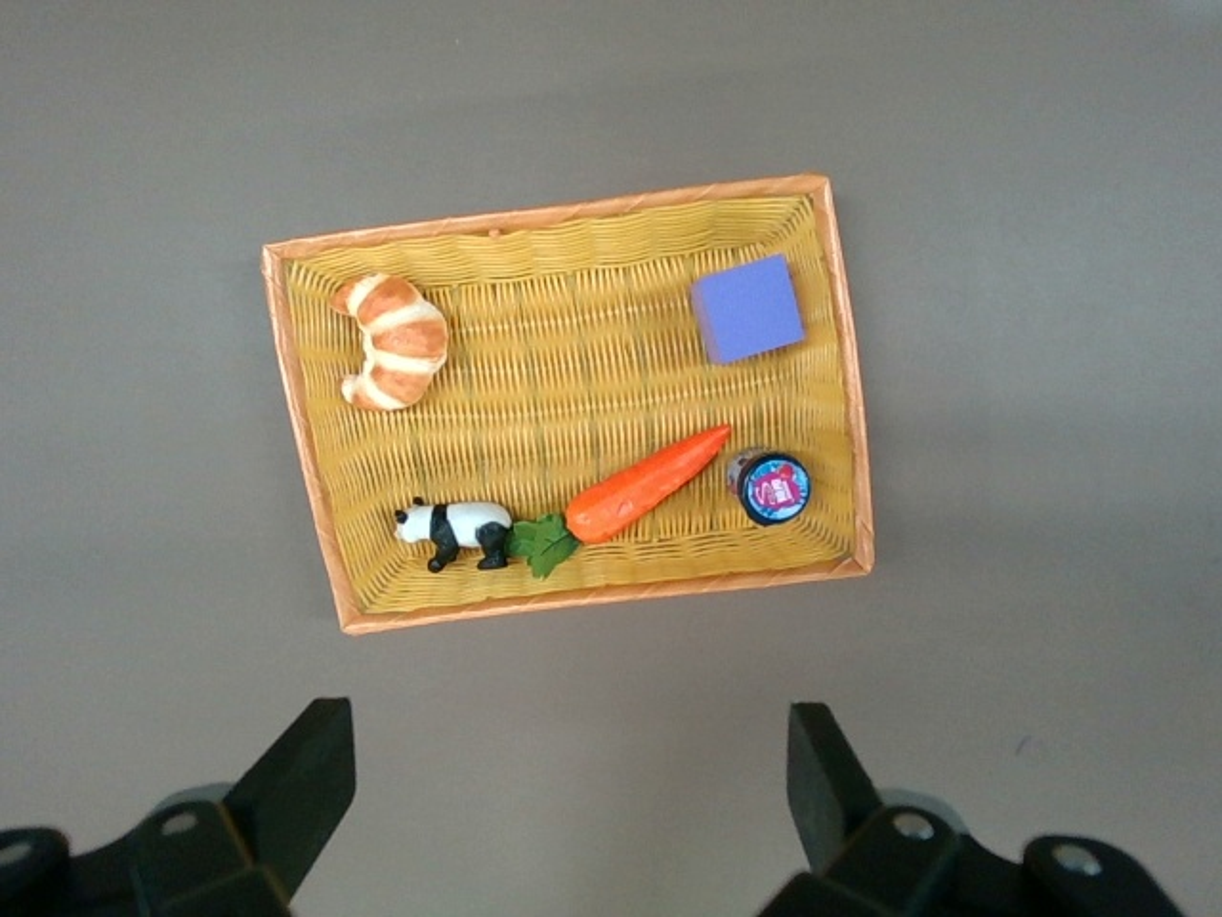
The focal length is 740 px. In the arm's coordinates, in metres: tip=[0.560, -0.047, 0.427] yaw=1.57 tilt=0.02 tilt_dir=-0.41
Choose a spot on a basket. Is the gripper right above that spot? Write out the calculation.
Basket: at (579, 371)
Going straight down, the gripper lands at: (607, 496)
Gap right in the picture ≈ -0.021 m
Gap up in the picture ≈ 0.093 m
Picture right, in the arm's axes = (cos(yaw), sin(yaw)) = (cos(1.57), sin(1.57)) = (0.001, 1.000)
Picture up, in the arm's axes = (-sin(yaw), cos(yaw)) = (-1.000, 0.001)
Move = gap right * picture right + gap up * picture up = -0.021 * (0.001, 1.000) + 0.093 * (-1.000, 0.001) = (-0.093, -0.021) m
New position = tip + move = (0.560, -0.047) + (-0.093, -0.021) = (0.467, -0.068) m
Length of the move = sqrt((-0.093)^2 + (-0.021)^2) = 0.095 m
Lined up (within 0.02 m)? 0.095 >= 0.02, so no
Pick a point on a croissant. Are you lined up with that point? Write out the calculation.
Croissant: at (405, 333)
Going straight down, the gripper lands at: (607, 496)
Gap right in the picture ≈ -0.141 m
Gap up in the picture ≈ 0.121 m
Picture right, in the arm's axes = (cos(yaw), sin(yaw)) = (cos(1.57), sin(1.57)) = (0.001, 1.000)
Picture up, in the arm's axes = (-sin(yaw), cos(yaw)) = (-1.000, 0.001)
Move = gap right * picture right + gap up * picture up = -0.141 * (0.001, 1.000) + 0.121 * (-1.000, 0.001) = (-0.121, -0.141) m
New position = tip + move = (0.560, -0.047) + (-0.121, -0.141) = (0.439, -0.188) m
Length of the move = sqrt((-0.121)^2 + (-0.141)^2) = 0.186 m
Lined up (within 0.02 m)? 0.186 >= 0.02, so no
